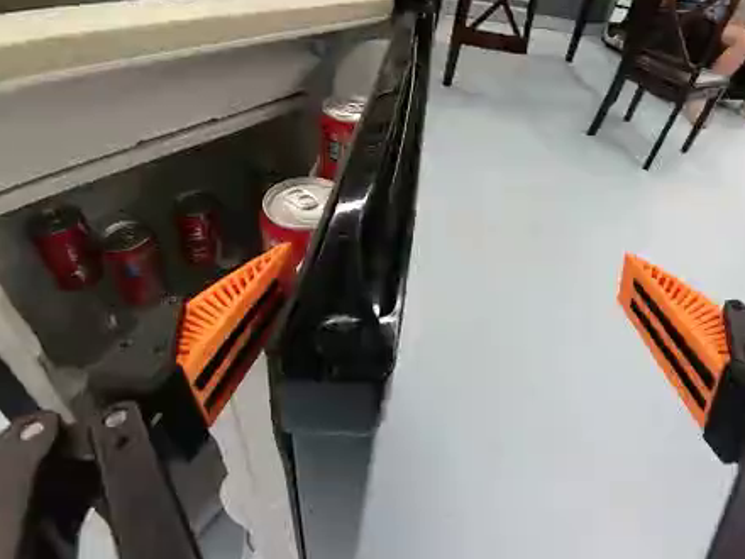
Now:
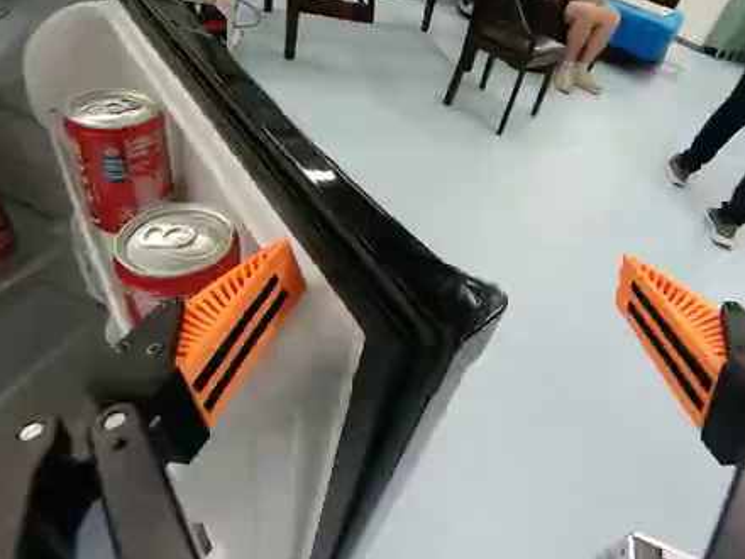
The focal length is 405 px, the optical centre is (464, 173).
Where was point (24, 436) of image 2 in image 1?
on the gripper
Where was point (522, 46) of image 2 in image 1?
[682, 80]
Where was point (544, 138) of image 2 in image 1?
[695, 175]
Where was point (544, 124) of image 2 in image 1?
[696, 161]
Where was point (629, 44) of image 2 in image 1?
out of view
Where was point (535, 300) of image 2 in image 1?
hidden
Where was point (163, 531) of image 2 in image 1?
on the gripper
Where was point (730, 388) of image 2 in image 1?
on the gripper
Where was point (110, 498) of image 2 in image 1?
on the gripper
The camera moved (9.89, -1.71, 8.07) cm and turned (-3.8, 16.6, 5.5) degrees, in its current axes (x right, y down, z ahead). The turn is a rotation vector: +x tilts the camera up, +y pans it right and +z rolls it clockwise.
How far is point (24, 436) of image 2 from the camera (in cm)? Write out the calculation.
Same point in image 1: it moves with the camera, so can't triangulate
Estimated depth ≈ 9.4 cm
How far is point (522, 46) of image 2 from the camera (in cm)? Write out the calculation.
Same point in image 1: (682, 80)
Lens distortion: small
Corrected for the turn = (682, 80) rotated by (3.8, -16.6, -5.5) degrees = (540, 48)
Shift in x = 540 − 522 = 18 px
Pixels from centre = 540 − 464 = 76 px
Depth = (focal length × move right − pixels from centre × move ahead) / shift = (405 × 9.89 − 76 × 8.07) / 18 = (4005.45 − 613.32) / 18 = 3392.13 / 18 = 188.5 cm
